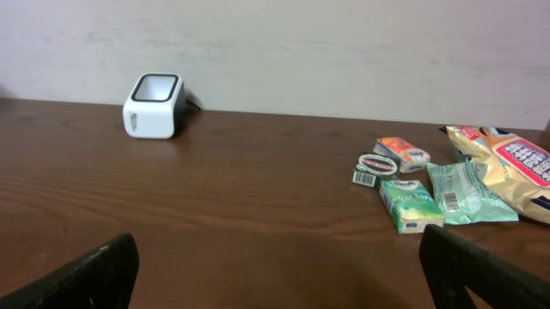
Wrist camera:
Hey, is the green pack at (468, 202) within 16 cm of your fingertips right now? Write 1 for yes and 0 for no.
0

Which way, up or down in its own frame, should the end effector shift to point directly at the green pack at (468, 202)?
down

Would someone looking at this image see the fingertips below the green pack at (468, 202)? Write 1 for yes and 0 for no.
1

